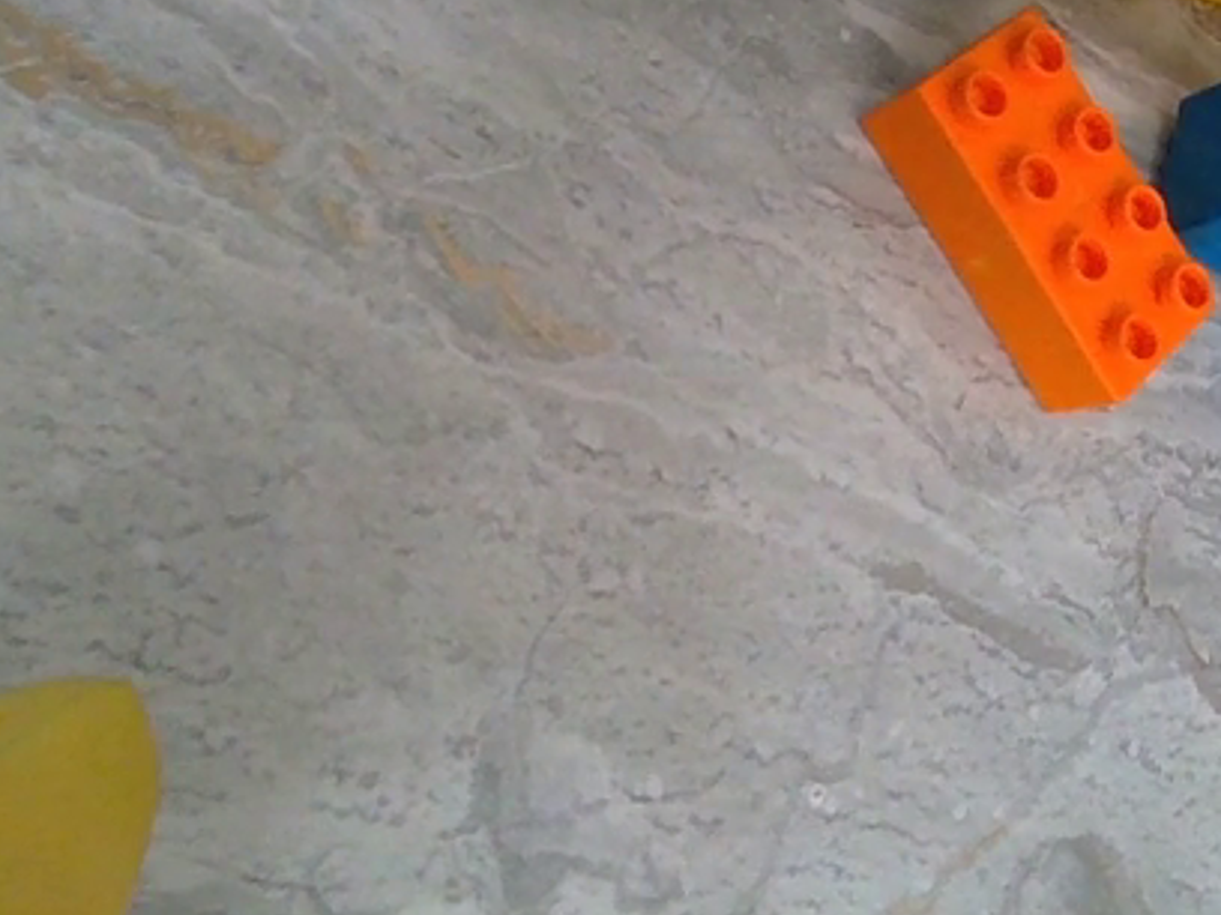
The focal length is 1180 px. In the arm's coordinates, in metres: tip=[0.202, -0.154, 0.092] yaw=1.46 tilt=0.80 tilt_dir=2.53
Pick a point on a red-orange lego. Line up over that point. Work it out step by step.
Red-orange lego: at (1042, 207)
Where the gripper would land: (484, 676)
Offset right in the picture ≈ 0.082 m
Offset up in the picture ≈ 0.073 m
Picture right, in the arm's axes = (cos(yaw), sin(yaw)) = (cos(1.46), sin(1.46)) = (0.111, 0.994)
Picture up, in the arm's axes = (-sin(yaw), cos(yaw)) = (-0.994, 0.111)
Move = offset right · picture right + offset up · picture up = 0.082 · (0.111, 0.994) + 0.073 · (-0.994, 0.111) = (-0.063, 0.090) m
Goal = tip + move = (0.202, -0.154) + (-0.063, 0.090) = (0.139, -0.064) m
Length of the move = √((-0.063)² + 0.090²) = 0.110 m
Lined up before the move (within 0.02 m)? 0.110 ≥ 0.02, so no
